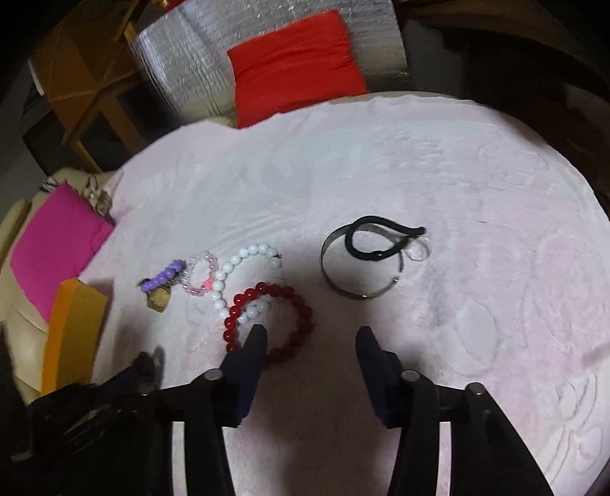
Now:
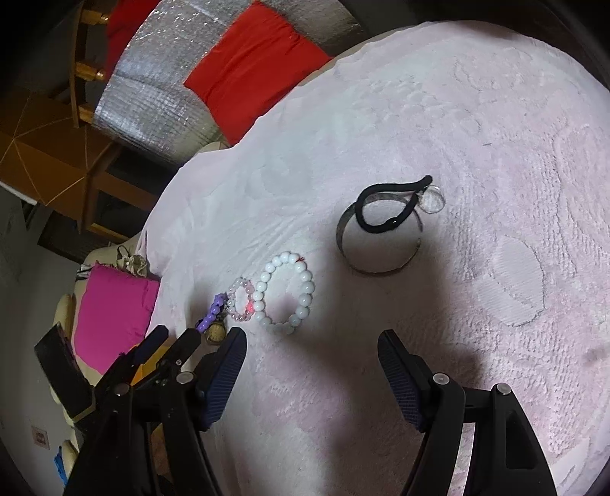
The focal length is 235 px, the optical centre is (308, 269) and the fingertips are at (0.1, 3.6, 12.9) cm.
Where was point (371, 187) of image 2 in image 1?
[369, 217]
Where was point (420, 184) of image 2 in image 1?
[414, 231]
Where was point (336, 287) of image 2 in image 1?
[304, 293]
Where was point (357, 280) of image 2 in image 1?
[327, 293]
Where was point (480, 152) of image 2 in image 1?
[473, 225]
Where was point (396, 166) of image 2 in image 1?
[396, 209]
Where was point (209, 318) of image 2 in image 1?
[160, 279]
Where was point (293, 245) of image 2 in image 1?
[273, 241]
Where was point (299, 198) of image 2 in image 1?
[293, 201]
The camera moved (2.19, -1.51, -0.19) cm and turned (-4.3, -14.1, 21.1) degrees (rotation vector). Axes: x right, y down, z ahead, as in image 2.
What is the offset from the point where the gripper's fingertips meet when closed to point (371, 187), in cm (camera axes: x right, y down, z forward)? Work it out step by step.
In image 1: (369, 217)
Lens distortion: small
Without the rotation = (369, 217) rotated by (4.3, 14.1, -21.1) degrees = (407, 161)
Shift in x = 407 - 371 = 36 px
Pixels from centre = 407 - 308 = 99 px
Depth = (focal length * move right - pixels from centre * move ahead) / shift = (235 * 2.19 - 99 * (-0.19)) / 36 = (514.65 - (-18.81)) / 36 = 533.46 / 36 = 14.8 cm
Right of the camera ~ 4.2 cm
Down from the camera ~ -5.5 cm
Offset = (right, down, depth) - fingertips = (4.2, -5.5, 14.8) - (0.1, 3.6, 12.9) = (4.1, -9.1, 1.9) cm
Between the fingers? no
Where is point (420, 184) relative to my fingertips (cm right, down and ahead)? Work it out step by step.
In image 1: (414, 231)
Lens distortion: too large to triangulate
Depth by eye ~ 13.6 cm
Right of the camera ~ 7.4 cm
Down from the camera ~ -5.6 cm
Offset = (right, down, depth) - fingertips = (7.4, -5.6, 13.6) - (0.1, 3.6, 12.9) = (7.3, -9.2, 0.7) cm
Between the fingers? no
